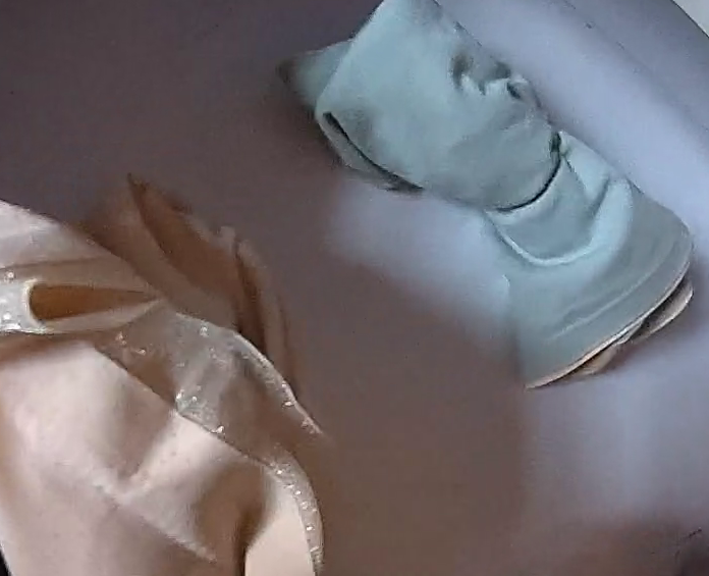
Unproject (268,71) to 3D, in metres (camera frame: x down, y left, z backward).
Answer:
(-0.070, 0.024, -0.192)

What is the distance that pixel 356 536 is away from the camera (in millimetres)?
179

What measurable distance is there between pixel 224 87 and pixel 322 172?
0.130 feet

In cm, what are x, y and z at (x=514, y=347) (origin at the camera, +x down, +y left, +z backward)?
(1.9, -5.7, -21.7)

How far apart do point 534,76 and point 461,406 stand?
143 mm

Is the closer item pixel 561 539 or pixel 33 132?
pixel 33 132

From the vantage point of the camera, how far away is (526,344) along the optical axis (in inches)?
8.41

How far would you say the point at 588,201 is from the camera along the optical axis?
189 mm

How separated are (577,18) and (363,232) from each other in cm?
18.2

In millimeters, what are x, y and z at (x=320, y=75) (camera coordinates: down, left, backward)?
(-61, 7, -174)

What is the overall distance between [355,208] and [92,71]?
8.9 centimetres

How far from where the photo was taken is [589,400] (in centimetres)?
23.4

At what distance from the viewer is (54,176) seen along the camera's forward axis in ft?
0.512

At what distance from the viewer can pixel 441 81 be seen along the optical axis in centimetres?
16.9

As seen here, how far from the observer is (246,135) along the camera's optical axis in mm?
184

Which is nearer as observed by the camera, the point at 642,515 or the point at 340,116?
the point at 340,116

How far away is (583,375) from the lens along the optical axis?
0.767ft

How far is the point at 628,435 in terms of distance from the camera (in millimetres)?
244

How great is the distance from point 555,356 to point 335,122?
10.5 cm

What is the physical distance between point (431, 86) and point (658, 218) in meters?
0.090

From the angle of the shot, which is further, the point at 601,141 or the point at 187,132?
the point at 601,141
